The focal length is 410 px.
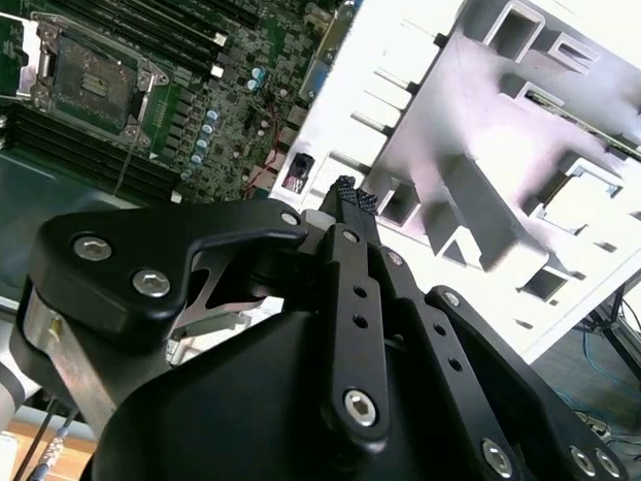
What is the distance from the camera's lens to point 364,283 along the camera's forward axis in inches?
3.87

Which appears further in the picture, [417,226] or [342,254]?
[417,226]

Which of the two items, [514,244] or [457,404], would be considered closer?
[457,404]

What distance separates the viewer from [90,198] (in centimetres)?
35.1

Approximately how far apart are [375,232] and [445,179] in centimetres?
25.0

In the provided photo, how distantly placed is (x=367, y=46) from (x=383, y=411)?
5.50 inches

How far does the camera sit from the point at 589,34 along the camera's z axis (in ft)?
0.982

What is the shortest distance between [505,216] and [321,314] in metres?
0.214

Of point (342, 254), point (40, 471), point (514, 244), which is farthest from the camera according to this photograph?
point (40, 471)

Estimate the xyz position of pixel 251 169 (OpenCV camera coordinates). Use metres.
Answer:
(-0.058, -0.060, 0.348)

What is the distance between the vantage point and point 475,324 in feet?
0.356

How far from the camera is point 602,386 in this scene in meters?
1.744

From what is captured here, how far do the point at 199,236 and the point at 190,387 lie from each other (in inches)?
1.47

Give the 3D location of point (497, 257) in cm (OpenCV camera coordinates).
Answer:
(10.5, 1.0, 24.4)

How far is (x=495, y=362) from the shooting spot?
0.327 feet

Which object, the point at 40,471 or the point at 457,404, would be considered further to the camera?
the point at 40,471

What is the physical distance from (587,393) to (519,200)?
1.841 metres

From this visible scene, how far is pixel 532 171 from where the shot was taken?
1.179 ft

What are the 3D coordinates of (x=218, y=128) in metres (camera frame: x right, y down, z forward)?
(-0.082, -0.091, 0.330)

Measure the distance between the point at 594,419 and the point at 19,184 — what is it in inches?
91.11

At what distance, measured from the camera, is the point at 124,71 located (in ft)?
1.003

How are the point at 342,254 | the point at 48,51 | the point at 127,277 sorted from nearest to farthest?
the point at 127,277 < the point at 342,254 < the point at 48,51

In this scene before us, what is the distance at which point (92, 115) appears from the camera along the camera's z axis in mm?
324
